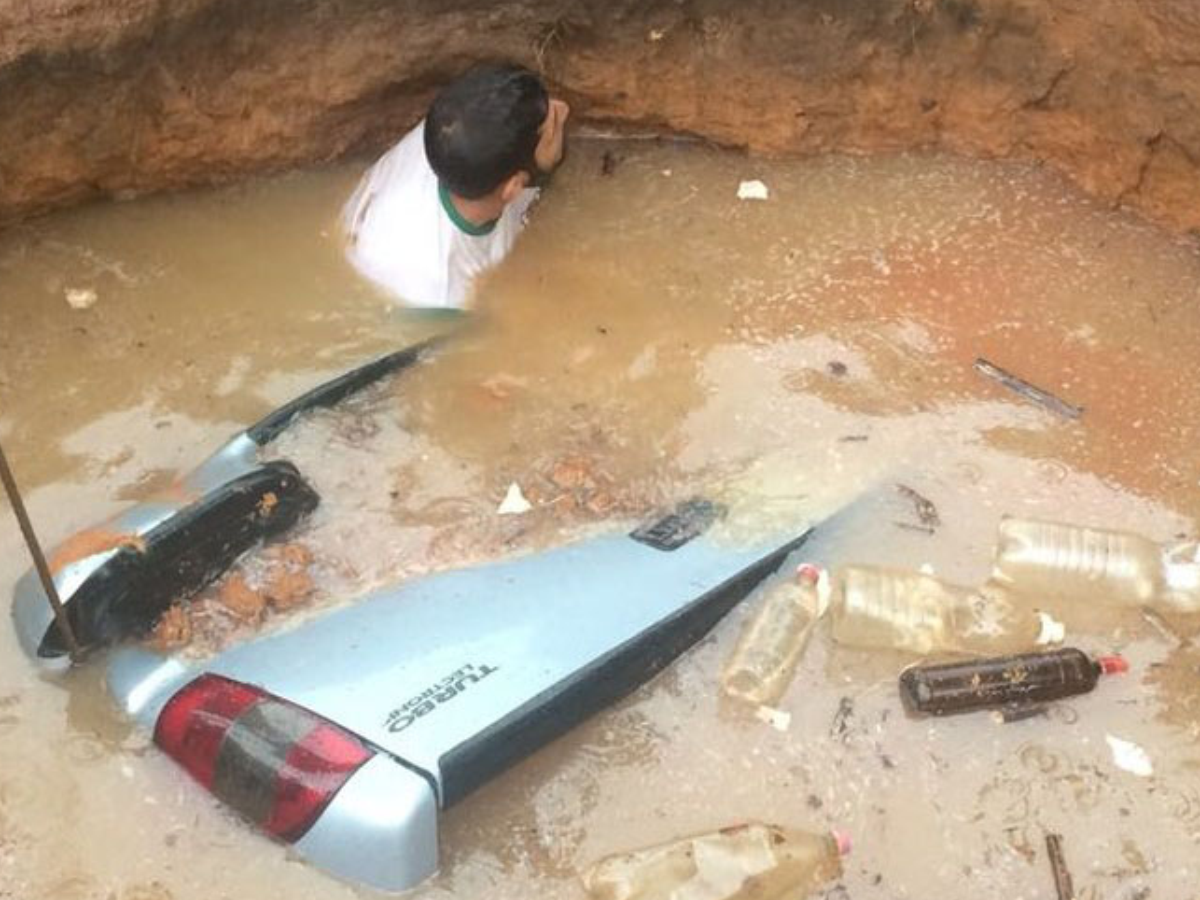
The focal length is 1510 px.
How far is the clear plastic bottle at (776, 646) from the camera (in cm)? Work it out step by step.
Endpoints: (810, 564), (741, 706)
True size ~ 33.9 cm
Apparent size = sqrt((810 - 741)**2 + (706 - 564)**2) = 158 px
Depth = focal length * true size / apparent size = 1510 * 33.9 / 158 = 324.0 cm
